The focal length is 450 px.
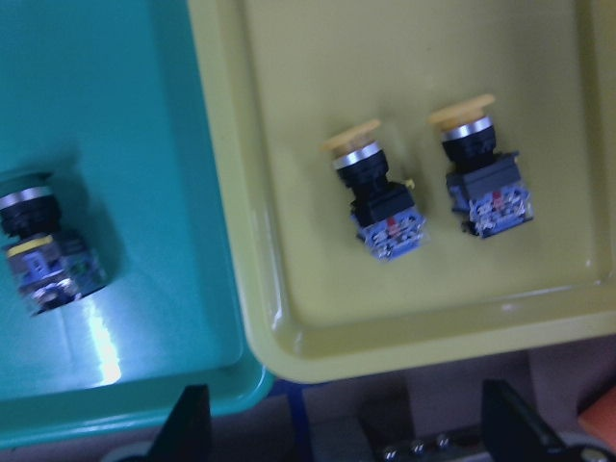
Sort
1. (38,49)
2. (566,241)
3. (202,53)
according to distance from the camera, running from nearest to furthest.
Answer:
1. (202,53)
2. (38,49)
3. (566,241)

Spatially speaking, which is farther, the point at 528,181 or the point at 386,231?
the point at 528,181

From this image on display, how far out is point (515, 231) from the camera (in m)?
0.28

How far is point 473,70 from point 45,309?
0.909 ft

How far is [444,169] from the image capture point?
0.903 ft

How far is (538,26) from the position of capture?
0.883 ft

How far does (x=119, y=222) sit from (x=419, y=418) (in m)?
0.23

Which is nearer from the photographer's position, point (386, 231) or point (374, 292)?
point (386, 231)

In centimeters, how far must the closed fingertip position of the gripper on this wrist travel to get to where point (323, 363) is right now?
9.7

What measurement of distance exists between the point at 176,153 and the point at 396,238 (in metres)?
0.14

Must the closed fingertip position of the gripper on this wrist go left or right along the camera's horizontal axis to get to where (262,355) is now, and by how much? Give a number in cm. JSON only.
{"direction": "left", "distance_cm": 3.9}

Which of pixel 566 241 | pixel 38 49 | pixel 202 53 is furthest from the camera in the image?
pixel 566 241

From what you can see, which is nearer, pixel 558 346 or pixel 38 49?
pixel 38 49

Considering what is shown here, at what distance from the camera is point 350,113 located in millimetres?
268

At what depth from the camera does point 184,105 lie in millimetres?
262

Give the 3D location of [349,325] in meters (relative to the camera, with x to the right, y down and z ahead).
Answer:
(0.025, 0.059, 0.279)

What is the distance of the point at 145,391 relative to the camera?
27.0 cm

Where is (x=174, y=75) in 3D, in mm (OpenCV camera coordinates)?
(-79, -90, 260)

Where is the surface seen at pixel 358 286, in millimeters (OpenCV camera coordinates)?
(30, 35, 280)

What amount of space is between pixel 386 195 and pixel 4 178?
22.1cm

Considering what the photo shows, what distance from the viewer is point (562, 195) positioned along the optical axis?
28.1cm

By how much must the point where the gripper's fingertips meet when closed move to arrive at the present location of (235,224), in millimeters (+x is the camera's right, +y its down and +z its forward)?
(-52, -61, 84)

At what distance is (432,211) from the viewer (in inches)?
10.95

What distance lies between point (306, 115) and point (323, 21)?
5.5 centimetres

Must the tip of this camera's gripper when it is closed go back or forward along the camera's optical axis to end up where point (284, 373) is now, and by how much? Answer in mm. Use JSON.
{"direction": "forward", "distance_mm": 94}

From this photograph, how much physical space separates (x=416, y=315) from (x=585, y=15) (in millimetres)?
209

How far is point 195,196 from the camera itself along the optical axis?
0.879ft
